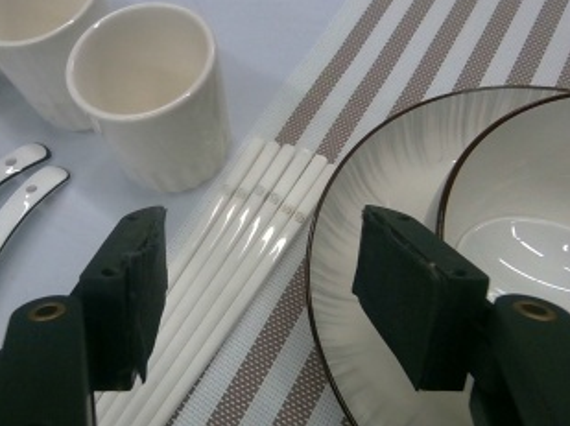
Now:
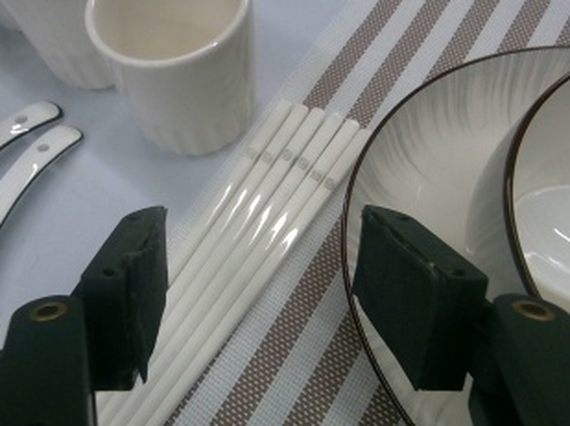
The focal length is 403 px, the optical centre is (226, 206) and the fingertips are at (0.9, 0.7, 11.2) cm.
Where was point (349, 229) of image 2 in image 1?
[313, 264]
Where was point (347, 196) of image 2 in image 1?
[312, 230]
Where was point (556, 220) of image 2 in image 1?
[499, 250]
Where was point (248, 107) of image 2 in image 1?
[222, 146]
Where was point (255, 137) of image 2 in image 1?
[231, 173]
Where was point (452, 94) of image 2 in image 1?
[412, 130]
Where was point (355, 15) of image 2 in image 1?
[324, 53]
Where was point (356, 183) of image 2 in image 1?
[320, 217]
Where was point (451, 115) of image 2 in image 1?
[409, 149]
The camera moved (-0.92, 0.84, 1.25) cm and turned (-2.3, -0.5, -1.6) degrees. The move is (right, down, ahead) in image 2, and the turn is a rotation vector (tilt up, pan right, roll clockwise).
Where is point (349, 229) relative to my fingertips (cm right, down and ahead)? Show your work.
In image 1: (313, 264)
Lens distortion: small
Corrected for the turn = (313, 264) rotated by (2.3, 0.5, 1.6) degrees = (315, 250)
Parallax in x = 315 - 349 = -34 px
Pixels from centre = 315 - 226 = 89 px
Depth = (focal length · move right - pixels from centre · move ahead) / parallax = (403 · (-0.92) - 89 · 1.25) / (-34) = (-370.76 - 111.25) / (-34) = -482.01 / (-34) = 14.2 cm
Right of the camera = (x - centre x) · depth / focal length = (349 - 226) · 14.2 / 403 = 4.3 cm
Down from the camera = (y - centre y) · depth / focal length = (229 - 206) · 14.2 / 403 = 0.8 cm
Offset = (right, down, depth) - fingertips = (4.3, 0.8, 14.2) - (0.9, 0.7, 11.2) = (3.4, 0.1, 3.0) cm
Would the fingertips close on that exact spot? no
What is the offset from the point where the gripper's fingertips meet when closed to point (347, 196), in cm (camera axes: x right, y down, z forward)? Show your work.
In image 1: (312, 230)
Lens distortion: small
Corrected for the turn = (312, 230) rotated by (2.3, 0.5, 1.6) degrees = (315, 216)
Parallax in x = 315 - 347 = -32 px
Pixels from centre = 315 - 226 = 89 px
Depth = (focal length · move right - pixels from centre · move ahead) / parallax = (403 · (-0.92) - 89 · 1.25) / (-32) = (-370.76 - 111.25) / (-32) = -482.01 / (-32) = 15.1 cm
Right of the camera = (x - centre x) · depth / focal length = (347 - 226) · 15.1 / 403 = 4.5 cm
Down from the camera = (y - centre y) · depth / focal length = (196 - 206) · 15.1 / 403 = -0.4 cm
Offset = (right, down, depth) - fingertips = (4.5, -0.4, 15.1) - (0.9, 0.7, 11.2) = (3.6, -1.1, 3.9) cm
Would the fingertips close on that exact spot? no
